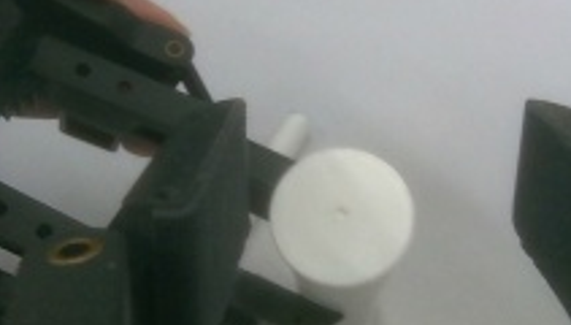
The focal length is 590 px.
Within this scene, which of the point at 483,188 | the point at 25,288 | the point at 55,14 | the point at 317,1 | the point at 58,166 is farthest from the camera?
the point at 317,1

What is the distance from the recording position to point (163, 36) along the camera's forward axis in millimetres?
147

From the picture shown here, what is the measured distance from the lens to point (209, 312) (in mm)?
78

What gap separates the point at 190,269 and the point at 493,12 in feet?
0.81

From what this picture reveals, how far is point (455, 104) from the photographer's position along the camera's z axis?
0.24 meters

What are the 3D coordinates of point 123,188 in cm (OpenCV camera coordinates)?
(-6.6, 1.0, 24.9)

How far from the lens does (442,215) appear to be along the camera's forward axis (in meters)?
0.21

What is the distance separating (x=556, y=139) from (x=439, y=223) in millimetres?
131

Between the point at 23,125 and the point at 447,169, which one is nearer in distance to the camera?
the point at 447,169

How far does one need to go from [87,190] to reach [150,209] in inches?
7.57

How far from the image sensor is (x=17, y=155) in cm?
27.3

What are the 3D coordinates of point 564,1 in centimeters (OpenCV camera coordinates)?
(13.5, -7.8, 26.8)

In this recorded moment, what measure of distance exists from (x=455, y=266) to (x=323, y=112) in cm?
8.9

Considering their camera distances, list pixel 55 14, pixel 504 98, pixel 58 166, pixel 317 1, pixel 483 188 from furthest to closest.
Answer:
pixel 317 1, pixel 58 166, pixel 504 98, pixel 483 188, pixel 55 14

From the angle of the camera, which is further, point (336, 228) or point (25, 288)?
point (336, 228)

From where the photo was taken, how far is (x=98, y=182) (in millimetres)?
254

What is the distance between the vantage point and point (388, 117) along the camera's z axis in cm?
24.4

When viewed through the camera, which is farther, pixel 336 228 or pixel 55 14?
pixel 55 14

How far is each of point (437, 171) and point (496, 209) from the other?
0.087ft

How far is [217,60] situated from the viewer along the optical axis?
0.29 meters

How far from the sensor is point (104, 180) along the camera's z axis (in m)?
0.25

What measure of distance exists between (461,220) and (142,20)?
12.9cm

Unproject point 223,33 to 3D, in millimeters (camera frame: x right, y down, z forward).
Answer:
(-31, -66, 300)
